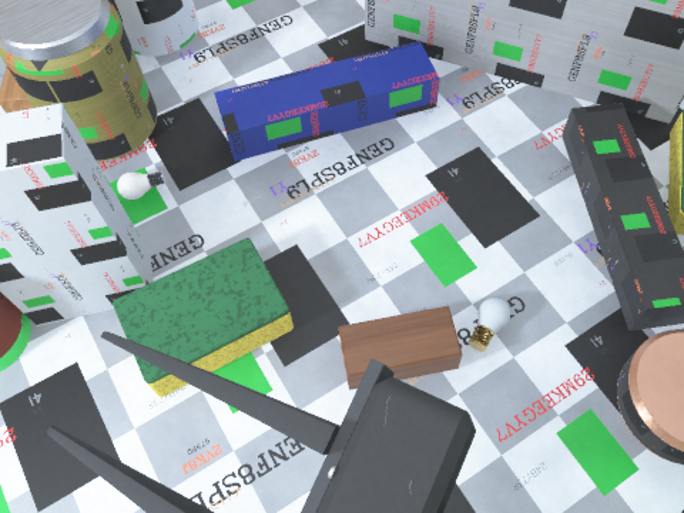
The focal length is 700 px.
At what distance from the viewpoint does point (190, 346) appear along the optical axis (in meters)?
0.473

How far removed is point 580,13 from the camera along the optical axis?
20.90 inches

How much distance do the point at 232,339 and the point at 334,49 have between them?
0.310 m

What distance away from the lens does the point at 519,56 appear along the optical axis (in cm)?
59.2

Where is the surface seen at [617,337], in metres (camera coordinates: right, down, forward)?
(0.201, 0.059, 0.500)

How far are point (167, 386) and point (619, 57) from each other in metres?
0.431

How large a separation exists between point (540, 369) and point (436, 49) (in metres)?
0.306

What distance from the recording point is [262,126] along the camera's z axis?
56.0 centimetres

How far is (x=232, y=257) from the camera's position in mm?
504

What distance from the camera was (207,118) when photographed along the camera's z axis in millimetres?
612

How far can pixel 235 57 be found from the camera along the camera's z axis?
2.119ft

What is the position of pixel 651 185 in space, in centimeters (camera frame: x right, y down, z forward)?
(23.6, -5.4, 51.6)

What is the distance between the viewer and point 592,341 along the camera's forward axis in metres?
0.499

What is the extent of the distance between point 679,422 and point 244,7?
525 millimetres
